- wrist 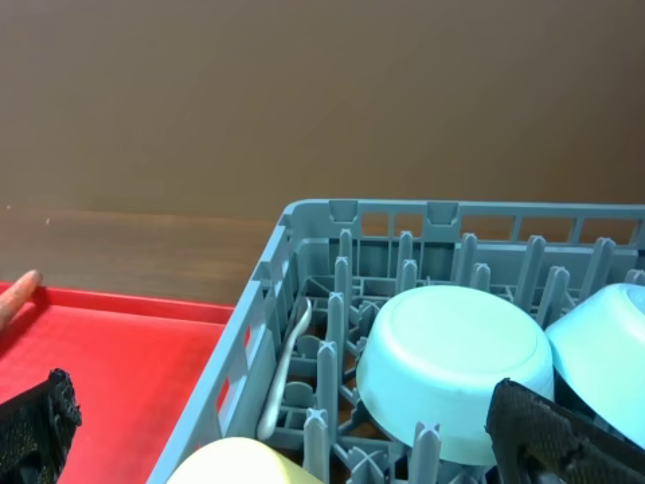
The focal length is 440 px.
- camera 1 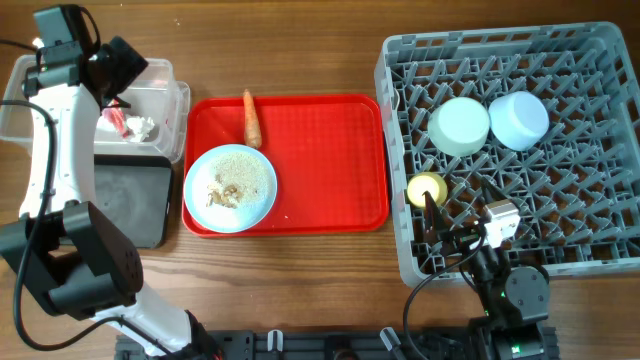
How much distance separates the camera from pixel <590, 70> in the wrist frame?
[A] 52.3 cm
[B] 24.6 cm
A
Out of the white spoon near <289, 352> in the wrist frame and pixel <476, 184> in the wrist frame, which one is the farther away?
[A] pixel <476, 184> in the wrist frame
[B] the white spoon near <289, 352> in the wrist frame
A
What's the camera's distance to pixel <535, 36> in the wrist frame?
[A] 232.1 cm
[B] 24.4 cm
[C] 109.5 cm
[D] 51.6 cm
D
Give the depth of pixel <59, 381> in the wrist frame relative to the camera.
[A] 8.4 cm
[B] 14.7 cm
A
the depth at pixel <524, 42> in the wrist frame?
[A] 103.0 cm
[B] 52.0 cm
B
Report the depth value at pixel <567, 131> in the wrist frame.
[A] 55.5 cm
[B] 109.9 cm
A
